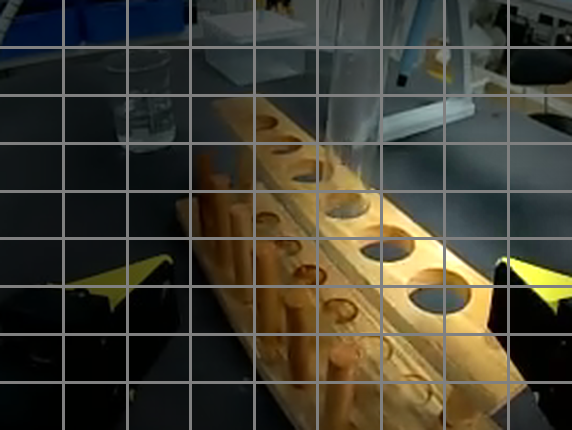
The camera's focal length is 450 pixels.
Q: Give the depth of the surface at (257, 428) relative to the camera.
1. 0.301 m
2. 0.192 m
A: 2
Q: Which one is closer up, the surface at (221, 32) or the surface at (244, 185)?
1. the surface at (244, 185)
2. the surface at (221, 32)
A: 1
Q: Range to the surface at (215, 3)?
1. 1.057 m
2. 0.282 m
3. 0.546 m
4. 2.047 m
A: 4
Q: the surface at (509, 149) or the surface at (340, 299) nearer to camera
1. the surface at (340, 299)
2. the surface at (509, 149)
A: 1
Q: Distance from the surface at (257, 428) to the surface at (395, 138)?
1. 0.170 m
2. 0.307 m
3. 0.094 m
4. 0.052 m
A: 2
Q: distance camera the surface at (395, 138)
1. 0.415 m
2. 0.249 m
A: 1
